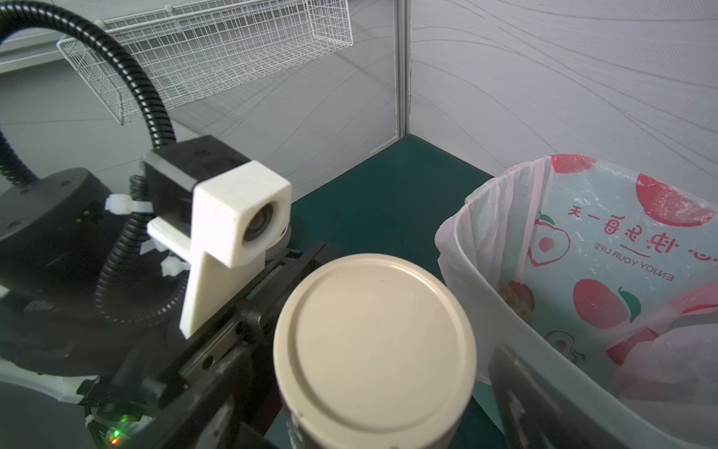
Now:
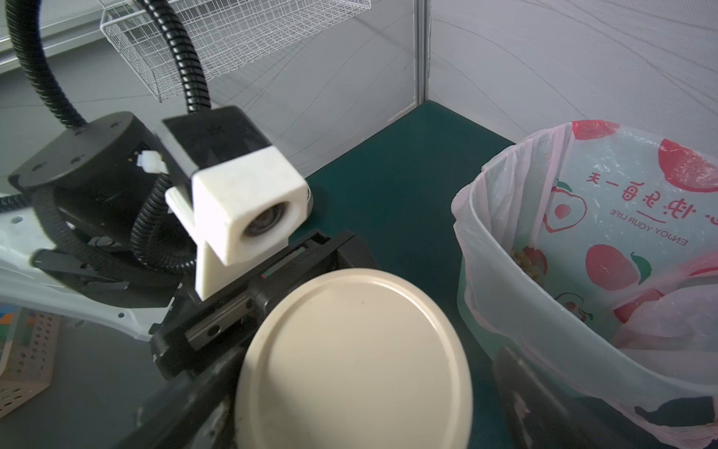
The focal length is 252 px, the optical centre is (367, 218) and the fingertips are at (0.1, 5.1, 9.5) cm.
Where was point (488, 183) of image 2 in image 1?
[472, 215]
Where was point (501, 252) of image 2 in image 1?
[486, 285]
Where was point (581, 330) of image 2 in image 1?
[570, 371]
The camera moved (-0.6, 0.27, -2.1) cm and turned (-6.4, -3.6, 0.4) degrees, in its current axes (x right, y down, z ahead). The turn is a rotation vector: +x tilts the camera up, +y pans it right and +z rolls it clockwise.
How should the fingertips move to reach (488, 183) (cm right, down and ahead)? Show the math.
Same point in image 1: (472, 215)
Lens distortion: small
Without the rotation = (472, 215) rotated by (6.4, 3.6, -0.4) degrees = (492, 185)
Shift in x = 492 − 488 = 4 px, too small to triangulate
Depth by eye ≈ 26.7 cm
Right of the camera ≈ 12.7 cm
Down from the camera ≈ -3.5 cm
From the fingertips = (right, down, depth) − fingertips = (12.7, -3.5, 26.7) − (0.1, 5.1, 9.5) = (12.6, -8.6, 17.2) cm
Between the fingers? no
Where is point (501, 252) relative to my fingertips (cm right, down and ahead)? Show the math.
Same point in image 1: (486, 285)
Lens distortion: small
Without the rotation = (486, 285) rotated by (6.4, 3.6, -0.4) degrees = (503, 256)
Shift in y = 256 − 252 = 4 px, too small to triangulate
Depth by eye ≈ 20.6 cm
Right of the camera ≈ 10.9 cm
Down from the camera ≈ 2.5 cm
From the fingertips = (right, down, depth) − fingertips = (10.9, 2.5, 20.6) − (0.1, 5.1, 9.5) = (10.8, -2.6, 11.1) cm
Between the fingers? no
